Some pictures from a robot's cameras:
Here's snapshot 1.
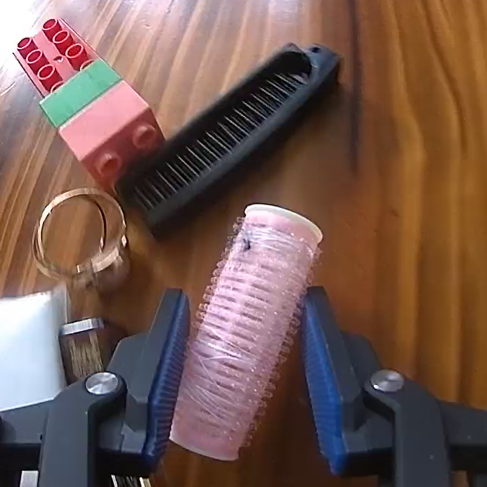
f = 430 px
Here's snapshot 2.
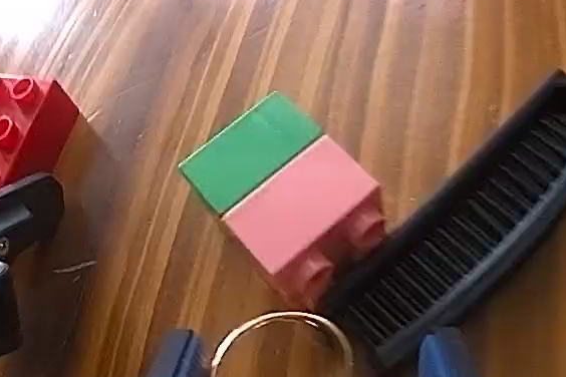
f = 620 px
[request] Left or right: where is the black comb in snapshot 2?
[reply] Right.
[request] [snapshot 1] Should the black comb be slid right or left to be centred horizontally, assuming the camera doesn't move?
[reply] Right.
